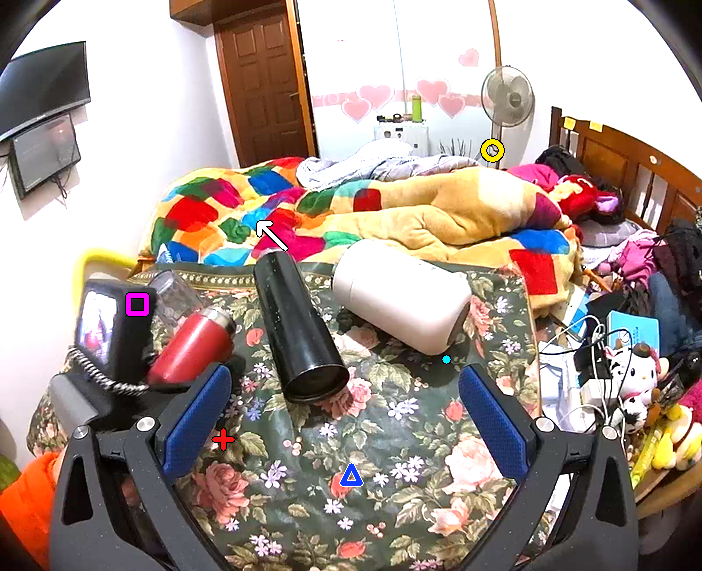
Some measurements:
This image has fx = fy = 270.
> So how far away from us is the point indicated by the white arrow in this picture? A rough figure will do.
759 millimetres
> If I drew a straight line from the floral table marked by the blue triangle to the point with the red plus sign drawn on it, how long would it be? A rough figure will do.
130 millimetres
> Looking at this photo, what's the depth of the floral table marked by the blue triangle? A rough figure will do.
192 millimetres
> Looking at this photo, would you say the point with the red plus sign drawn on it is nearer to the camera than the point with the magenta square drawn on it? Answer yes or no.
no
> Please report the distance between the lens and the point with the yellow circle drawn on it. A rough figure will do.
1578 millimetres
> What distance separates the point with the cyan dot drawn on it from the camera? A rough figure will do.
262 millimetres
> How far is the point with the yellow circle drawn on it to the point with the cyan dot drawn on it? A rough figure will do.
1975 millimetres
